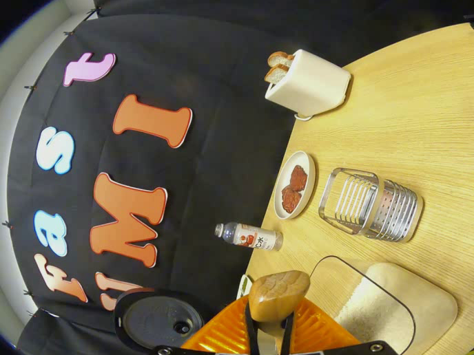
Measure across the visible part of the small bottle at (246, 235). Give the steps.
True size: about 18.6 cm
Endpoints: (215, 229), (281, 243)
Apparent size = sqrt((281 - 215)^2 + (243 - 229)^2) = 67 px
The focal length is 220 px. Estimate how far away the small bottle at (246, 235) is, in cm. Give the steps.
Distance = focal length * true size / apparent size = 220 * 18.6 / 67 = 61.1 cm
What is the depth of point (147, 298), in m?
0.38
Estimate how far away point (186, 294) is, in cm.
43.2
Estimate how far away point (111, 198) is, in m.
0.68
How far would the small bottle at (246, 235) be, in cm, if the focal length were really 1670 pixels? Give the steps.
Distance = focal length * true size / apparent size = 1670 * 18.6 / 67 = 463.6 cm
